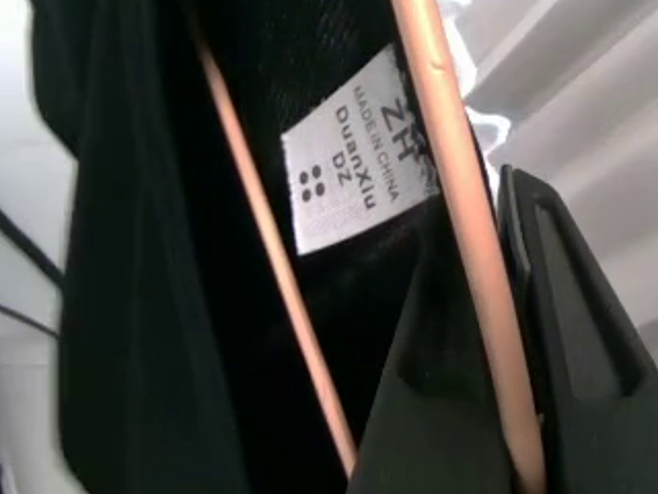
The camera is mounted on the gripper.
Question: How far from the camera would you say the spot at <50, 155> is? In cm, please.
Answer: approximately 114.7cm

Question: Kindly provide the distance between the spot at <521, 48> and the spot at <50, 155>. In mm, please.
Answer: approximately 847mm

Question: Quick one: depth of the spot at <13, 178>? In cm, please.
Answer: approximately 112.9cm

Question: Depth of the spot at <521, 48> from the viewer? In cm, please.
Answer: approximately 122.6cm

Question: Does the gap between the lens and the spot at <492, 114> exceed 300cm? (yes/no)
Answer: no

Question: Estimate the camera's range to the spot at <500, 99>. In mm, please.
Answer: approximately 1337mm

